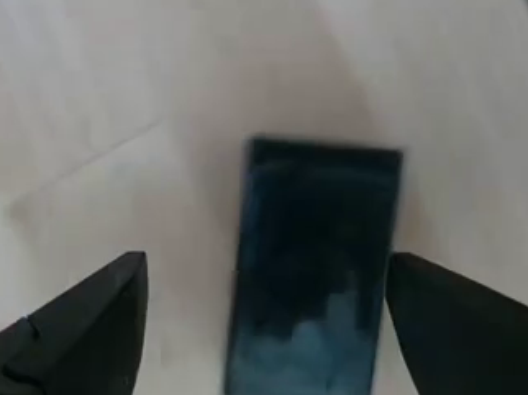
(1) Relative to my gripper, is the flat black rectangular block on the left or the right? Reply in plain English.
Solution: Aligning the TCP with the flat black rectangular block requires a shift to the right.
